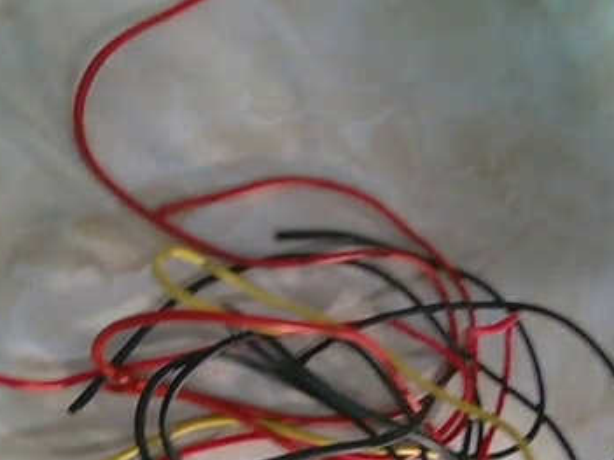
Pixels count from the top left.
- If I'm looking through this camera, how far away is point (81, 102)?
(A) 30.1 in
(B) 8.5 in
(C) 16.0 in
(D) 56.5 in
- B
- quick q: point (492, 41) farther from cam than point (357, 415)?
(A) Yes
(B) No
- A
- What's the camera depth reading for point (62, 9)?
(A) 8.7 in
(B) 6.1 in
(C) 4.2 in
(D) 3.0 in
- A
